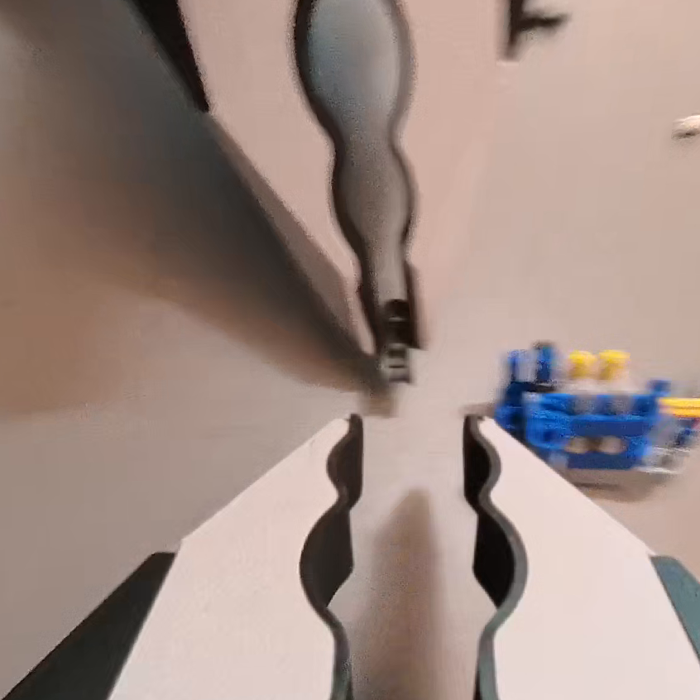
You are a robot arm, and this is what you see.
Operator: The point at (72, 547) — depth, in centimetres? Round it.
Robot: Depth: 16 centimetres.
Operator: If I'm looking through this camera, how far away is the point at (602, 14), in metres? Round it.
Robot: About 0.26 metres from the camera.
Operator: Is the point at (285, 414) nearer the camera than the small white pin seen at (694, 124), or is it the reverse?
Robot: The point at (285, 414) is the nearer one.
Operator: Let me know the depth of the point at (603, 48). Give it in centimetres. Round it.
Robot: Somewhere near 26 centimetres.
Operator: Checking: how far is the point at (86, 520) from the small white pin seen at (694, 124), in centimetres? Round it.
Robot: About 23 centimetres apart.
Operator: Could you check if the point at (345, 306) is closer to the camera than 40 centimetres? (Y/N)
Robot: Y
